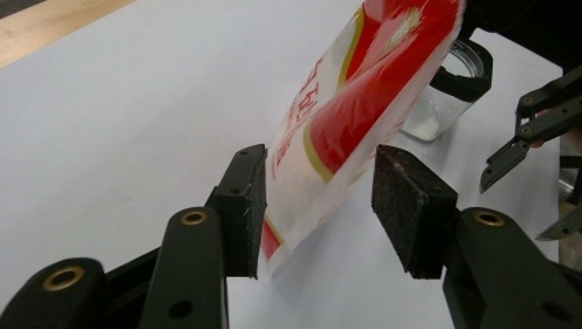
Operator: What depth does the camera see the surface at <84, 225> at? (in inches) Answer in JSON.
Robot: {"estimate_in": 7.9}
Operator: What depth does the camera see the surface at <474, 233> at? (in inches) Answer in JSON.
Robot: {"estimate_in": 2.5}
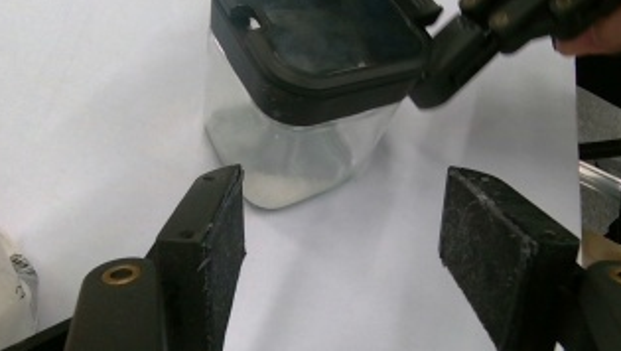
Operator: What depth does the camera see the surface at <336, 269> at? (in inches) Answer in JSON.
Robot: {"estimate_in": 8.1}
Operator: What depth does the camera see the surface at <121, 105> at? (in inches) Answer in JSON.
Robot: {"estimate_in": 8.8}
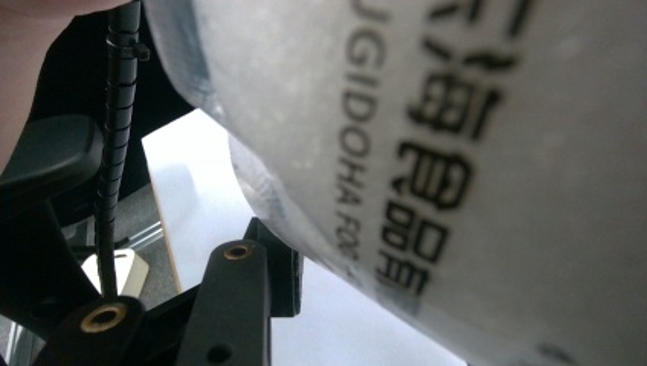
Operator: What depth does the camera see the surface at <43, 205> at? (in inches) Answer in JSON.
Robot: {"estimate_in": 10.8}
Operator: What depth does the camera see the surface at <424, 349> at? (in inches) Answer in JSON.
Robot: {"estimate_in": 6.8}
